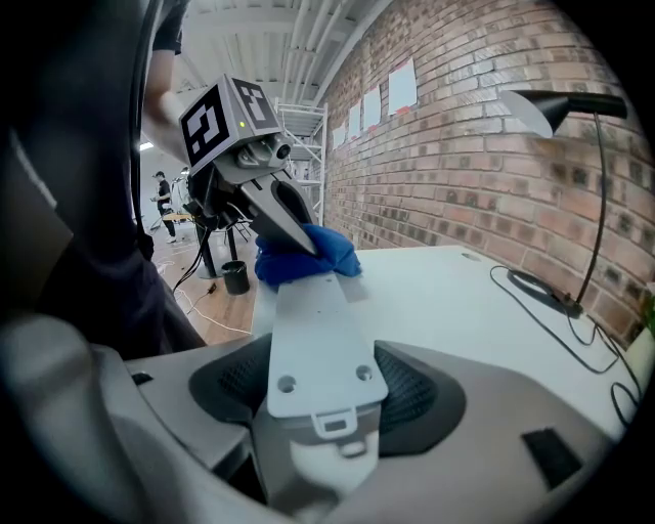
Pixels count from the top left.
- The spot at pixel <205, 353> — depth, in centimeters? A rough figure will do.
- ~6 centimeters
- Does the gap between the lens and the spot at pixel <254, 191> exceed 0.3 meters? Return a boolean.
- false
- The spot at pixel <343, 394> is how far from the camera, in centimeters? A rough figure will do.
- ~6 centimeters
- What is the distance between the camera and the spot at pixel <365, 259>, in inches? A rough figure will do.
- ~11 inches
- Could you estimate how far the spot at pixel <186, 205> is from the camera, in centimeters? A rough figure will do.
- ~15 centimeters
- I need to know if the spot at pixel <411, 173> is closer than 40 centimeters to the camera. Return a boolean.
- false
